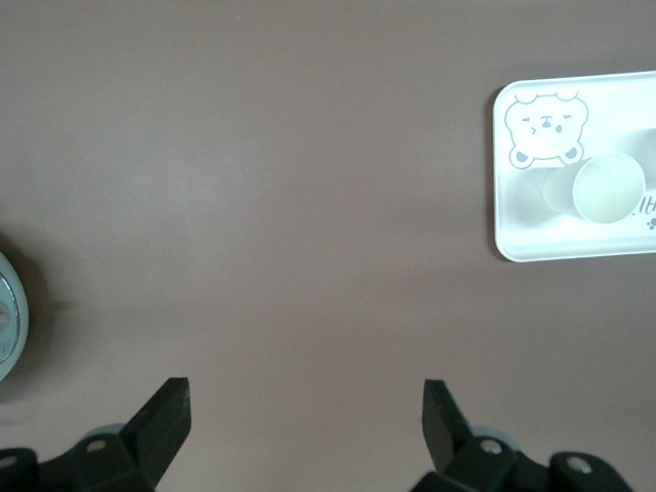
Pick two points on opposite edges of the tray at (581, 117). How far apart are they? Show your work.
True size ≈ 22.3 cm
Edge pixels: (574, 78), (577, 258)
Apparent size = √((577 - 574)² + (258 - 78)²) = 180 px
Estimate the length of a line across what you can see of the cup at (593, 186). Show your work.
True size ≈ 7.4 cm
Edge pixels: (586, 159), (604, 222)
Apparent size = √((604 - 586)² + (222 - 159)²) = 66 px
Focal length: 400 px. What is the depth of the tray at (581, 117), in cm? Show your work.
Distance = focal length × true size / apparent size = 400 × 22.3 / 180 = 49.6 cm
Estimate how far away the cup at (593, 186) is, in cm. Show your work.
Distance = focal length × true size / apparent size = 400 × 7.4 / 66 = 44.8 cm
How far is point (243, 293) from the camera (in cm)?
52.2
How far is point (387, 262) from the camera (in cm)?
51.5
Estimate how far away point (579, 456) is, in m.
0.10
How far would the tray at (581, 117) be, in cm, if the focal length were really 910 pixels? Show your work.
Distance = focal length × true size / apparent size = 910 × 22.3 / 180 = 112.7 cm
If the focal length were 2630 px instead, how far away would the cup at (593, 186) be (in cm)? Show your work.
Distance = focal length × true size / apparent size = 2630 × 7.4 / 66 = 294.9 cm
